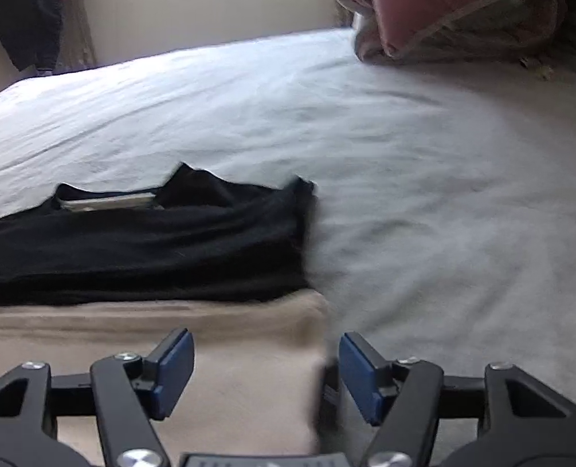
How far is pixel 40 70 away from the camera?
2027 mm

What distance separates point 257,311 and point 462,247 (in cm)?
14.1

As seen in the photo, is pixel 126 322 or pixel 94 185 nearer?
pixel 126 322

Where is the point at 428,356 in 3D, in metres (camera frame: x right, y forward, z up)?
(0.068, 0.192, -0.059)

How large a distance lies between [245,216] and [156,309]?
10.0 centimetres

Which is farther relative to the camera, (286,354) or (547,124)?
(547,124)

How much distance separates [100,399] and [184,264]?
0.18 meters

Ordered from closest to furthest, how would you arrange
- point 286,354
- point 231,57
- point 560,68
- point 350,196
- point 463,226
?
1. point 286,354
2. point 463,226
3. point 350,196
4. point 560,68
5. point 231,57

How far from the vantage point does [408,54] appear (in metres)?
0.75

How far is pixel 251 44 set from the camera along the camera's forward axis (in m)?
1.25

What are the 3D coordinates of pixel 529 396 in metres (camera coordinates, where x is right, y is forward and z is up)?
(0.051, 0.074, -0.034)

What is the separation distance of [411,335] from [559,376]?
0.08 metres

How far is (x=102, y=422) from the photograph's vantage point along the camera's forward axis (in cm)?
6.5

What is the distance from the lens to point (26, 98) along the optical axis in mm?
1221

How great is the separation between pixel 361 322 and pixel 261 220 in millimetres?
102

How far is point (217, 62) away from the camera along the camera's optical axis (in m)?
1.05

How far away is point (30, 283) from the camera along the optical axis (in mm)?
256

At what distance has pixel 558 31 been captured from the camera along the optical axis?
2.293ft

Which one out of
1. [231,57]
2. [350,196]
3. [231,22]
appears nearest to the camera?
[350,196]

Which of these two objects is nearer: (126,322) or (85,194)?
(126,322)

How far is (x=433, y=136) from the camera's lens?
1.372 ft

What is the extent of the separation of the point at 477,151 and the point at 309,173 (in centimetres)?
16.5

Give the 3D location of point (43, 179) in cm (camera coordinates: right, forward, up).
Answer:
(-31.3, 48.2, 7.0)
